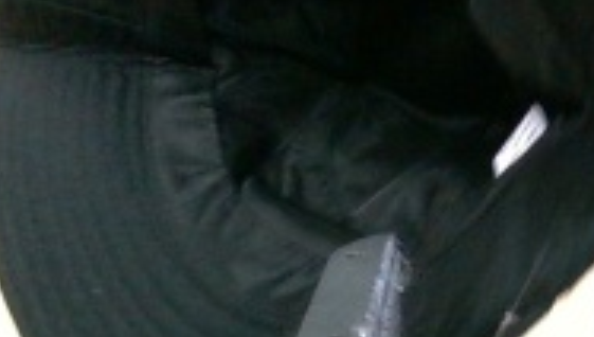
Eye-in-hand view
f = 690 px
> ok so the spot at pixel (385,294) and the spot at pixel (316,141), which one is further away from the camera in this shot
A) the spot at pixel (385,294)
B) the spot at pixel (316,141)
B) the spot at pixel (316,141)
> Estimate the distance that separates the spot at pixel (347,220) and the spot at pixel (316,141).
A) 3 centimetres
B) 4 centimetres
B) 4 centimetres
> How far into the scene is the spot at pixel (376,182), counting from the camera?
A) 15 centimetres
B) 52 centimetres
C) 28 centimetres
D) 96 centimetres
C) 28 centimetres
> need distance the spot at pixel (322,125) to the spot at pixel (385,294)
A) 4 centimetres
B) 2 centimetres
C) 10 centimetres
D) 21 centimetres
D) 21 centimetres
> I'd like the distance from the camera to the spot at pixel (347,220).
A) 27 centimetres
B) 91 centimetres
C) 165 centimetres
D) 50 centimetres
A) 27 centimetres
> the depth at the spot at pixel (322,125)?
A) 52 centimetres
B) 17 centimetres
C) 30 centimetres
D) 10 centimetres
C) 30 centimetres
